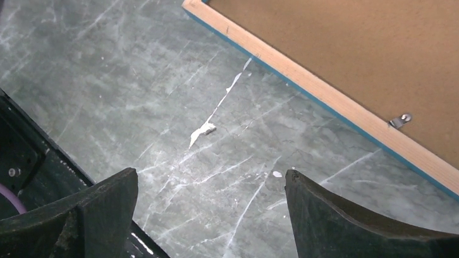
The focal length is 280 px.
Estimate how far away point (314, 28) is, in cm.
23.7
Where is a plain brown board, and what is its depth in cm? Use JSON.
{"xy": [390, 43], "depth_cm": 21.9}
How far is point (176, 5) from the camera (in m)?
0.288
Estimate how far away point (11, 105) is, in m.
0.357
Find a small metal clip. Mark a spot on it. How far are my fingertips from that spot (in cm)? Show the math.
Where the fingertips would meet: pixel (210, 174), depth ≈ 14.9 cm
Small metal clip: pixel (399, 121), depth ≈ 21.3 cm
Forward = object depth - fingertip depth = 21.3 - 14.9 = 6.4 cm
Right of the fingertips ≈ 14.6 cm
Down from the fingertips ≈ -3.4 cm
Distance = √(forward² + right² + down²) = √(6.4² + 14.6² + (-3.4)²) = 16.3 cm
